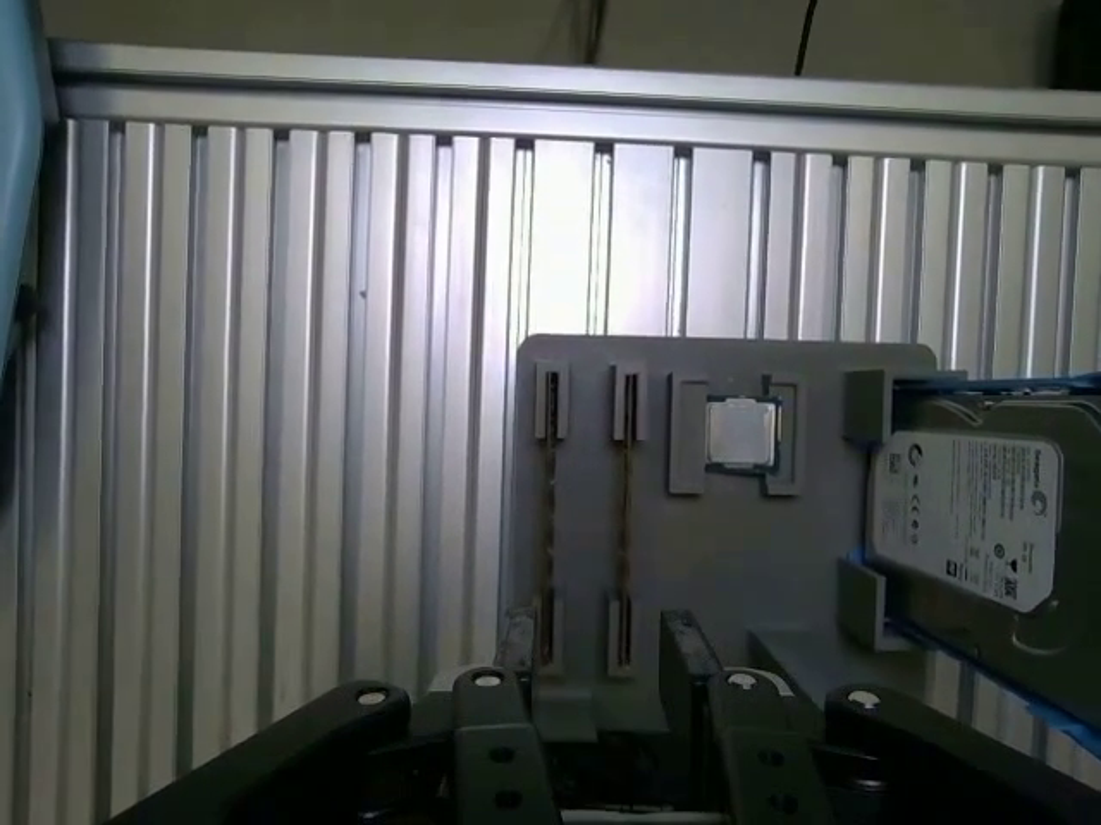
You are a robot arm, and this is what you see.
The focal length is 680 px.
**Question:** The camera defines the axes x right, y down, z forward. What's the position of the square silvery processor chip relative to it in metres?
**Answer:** [0.090, 0.006, 0.322]

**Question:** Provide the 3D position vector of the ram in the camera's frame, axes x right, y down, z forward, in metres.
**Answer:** [0.000, 0.047, 0.328]

